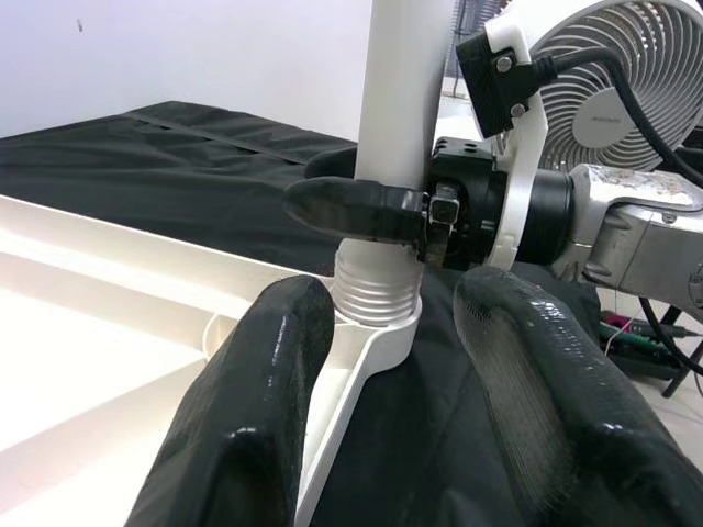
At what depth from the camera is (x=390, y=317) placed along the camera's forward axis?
255 mm

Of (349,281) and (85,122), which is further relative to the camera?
(85,122)

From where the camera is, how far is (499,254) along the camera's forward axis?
0.203 m

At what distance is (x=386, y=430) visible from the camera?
0.243m

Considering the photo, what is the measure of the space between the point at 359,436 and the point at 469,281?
16.6 cm

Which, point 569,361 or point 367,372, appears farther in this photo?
point 367,372

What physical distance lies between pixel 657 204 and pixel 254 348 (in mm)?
198

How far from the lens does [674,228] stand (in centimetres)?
19.1

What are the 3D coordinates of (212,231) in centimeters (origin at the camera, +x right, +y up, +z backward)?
(-13.0, 2.8, -42.0)

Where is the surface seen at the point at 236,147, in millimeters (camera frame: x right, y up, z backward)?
(-170, 166, -662)

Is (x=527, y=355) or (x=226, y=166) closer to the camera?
(x=527, y=355)

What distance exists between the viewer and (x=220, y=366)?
0.216ft

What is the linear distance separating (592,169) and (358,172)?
110 mm

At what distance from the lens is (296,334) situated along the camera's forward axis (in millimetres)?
73

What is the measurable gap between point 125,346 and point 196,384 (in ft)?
0.725

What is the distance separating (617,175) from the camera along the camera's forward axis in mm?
206

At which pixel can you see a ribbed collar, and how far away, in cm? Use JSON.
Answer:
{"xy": [377, 288], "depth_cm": 24.7}

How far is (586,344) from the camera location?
66 millimetres
